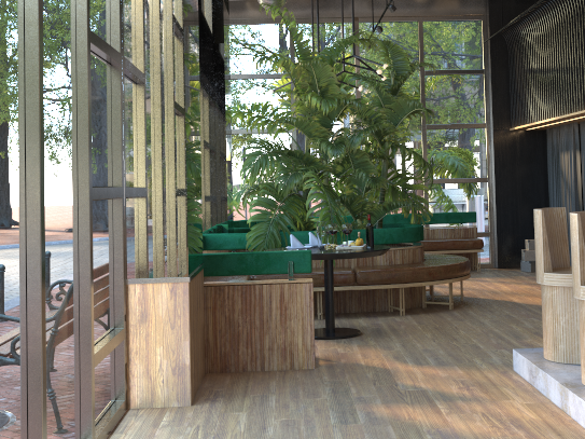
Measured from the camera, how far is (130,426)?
5.55 metres

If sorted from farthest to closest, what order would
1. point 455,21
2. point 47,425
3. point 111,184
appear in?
point 455,21 > point 111,184 > point 47,425

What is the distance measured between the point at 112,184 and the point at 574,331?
9.87 feet

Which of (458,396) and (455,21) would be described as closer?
(458,396)

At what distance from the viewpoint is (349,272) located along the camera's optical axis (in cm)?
938

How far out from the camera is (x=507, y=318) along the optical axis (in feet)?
29.7

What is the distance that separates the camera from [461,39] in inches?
556

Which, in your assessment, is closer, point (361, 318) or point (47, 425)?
point (47, 425)

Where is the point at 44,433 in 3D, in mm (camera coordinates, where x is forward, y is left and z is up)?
(4009, 988, -848)

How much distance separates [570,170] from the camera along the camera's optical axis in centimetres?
1257

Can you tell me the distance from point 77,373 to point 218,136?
530 centimetres

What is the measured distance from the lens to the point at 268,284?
708 cm

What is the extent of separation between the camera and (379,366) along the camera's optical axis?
7.00 m

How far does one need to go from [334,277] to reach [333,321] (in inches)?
37.6

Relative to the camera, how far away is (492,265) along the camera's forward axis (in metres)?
14.2

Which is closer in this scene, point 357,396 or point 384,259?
point 357,396

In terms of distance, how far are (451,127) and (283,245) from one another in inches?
204

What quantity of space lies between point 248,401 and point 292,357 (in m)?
1.00

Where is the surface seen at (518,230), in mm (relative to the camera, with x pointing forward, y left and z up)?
(14005, -3336, -160)

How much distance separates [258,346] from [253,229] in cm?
289

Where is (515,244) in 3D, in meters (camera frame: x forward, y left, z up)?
(14.01, -3.29, -0.37)

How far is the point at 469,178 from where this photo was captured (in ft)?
46.4

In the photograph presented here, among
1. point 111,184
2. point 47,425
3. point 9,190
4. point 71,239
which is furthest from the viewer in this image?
point 111,184
